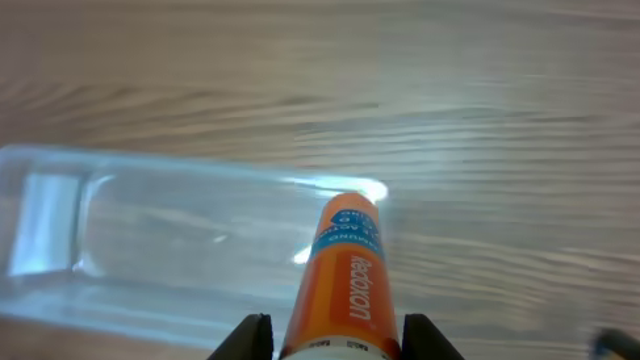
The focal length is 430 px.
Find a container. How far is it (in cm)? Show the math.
Location: (145, 246)
Edges: (169, 342), (187, 159)
Apparent size = sqrt((187 - 169)^2 + (342 - 159)^2) = 184 px
Physical size ≈ 17.9 cm
Depth = focal length * physical size / apparent size = 430 * 17.9 / 184 = 41.8 cm
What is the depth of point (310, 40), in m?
0.412
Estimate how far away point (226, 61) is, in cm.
42.2
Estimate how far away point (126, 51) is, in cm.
43.8
